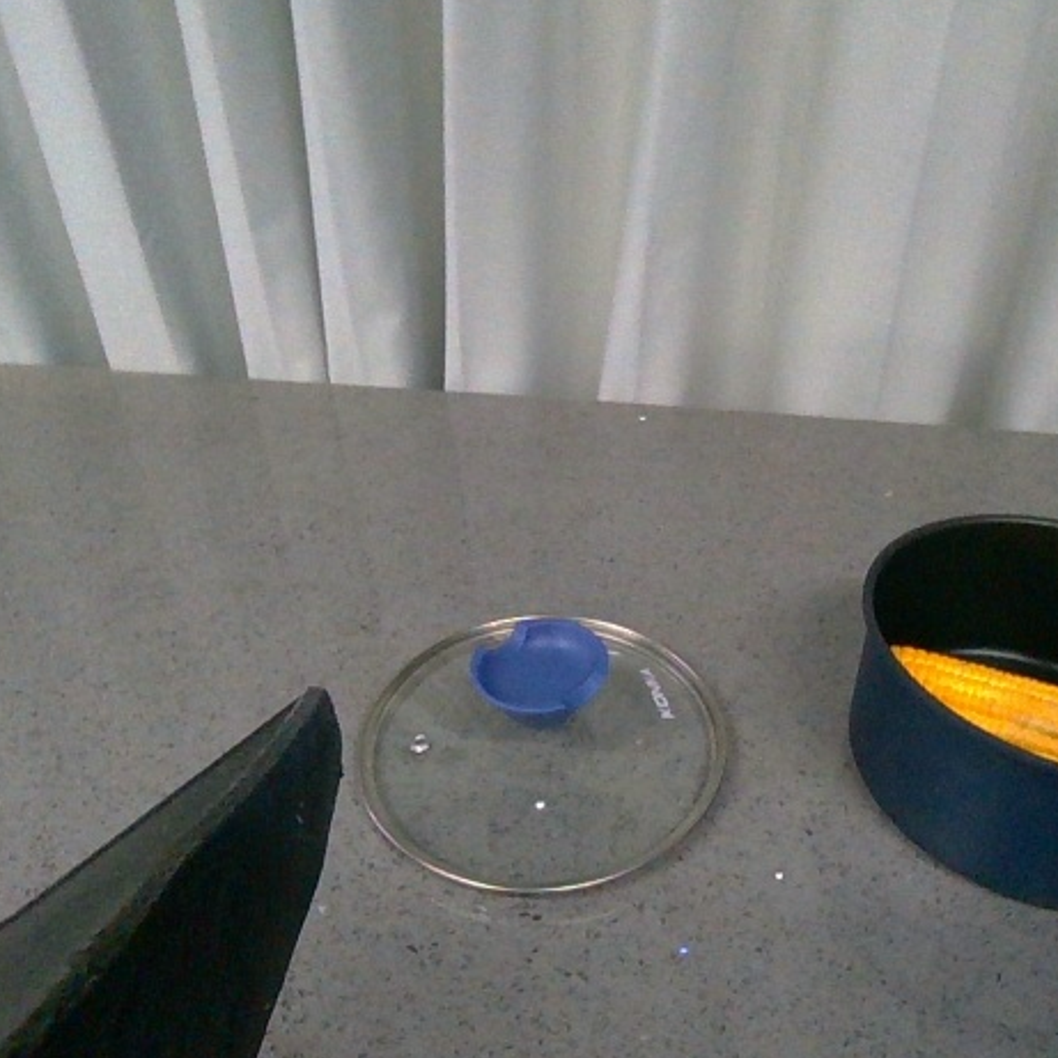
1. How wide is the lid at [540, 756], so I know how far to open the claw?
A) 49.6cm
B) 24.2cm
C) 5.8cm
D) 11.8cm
D
